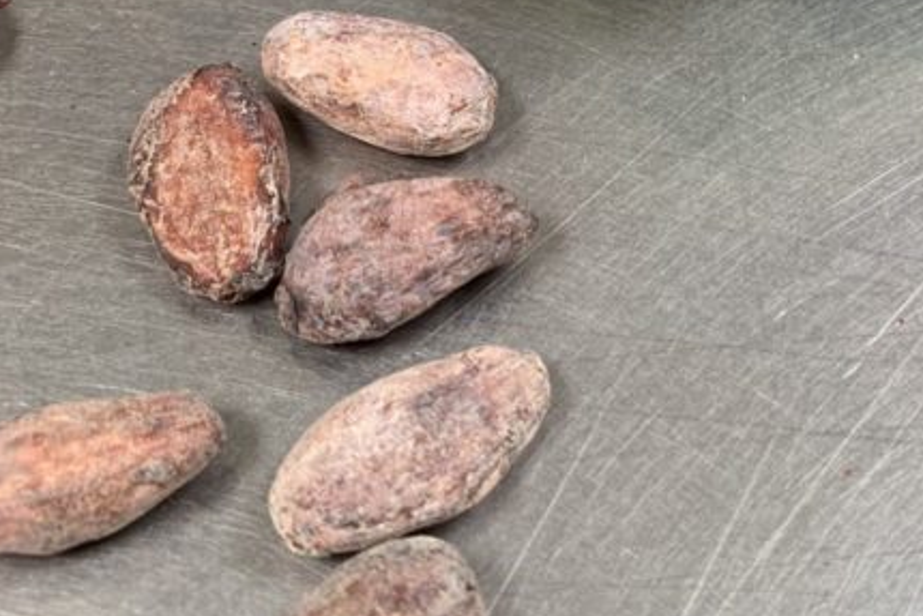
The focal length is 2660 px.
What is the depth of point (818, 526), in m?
0.21
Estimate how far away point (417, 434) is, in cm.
20.8
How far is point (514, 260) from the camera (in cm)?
22.6
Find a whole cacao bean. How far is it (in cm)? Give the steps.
Pixel: (408, 451)
Edges: (275, 524), (546, 372)
Size in the image = √((546 − 275)² + (524 − 372)²) = 311 px
Physical size ≈ 2.4 cm
Depth = focal length × physical size / size in the image = 2660 × 2.4 / 311 = 20.5 cm
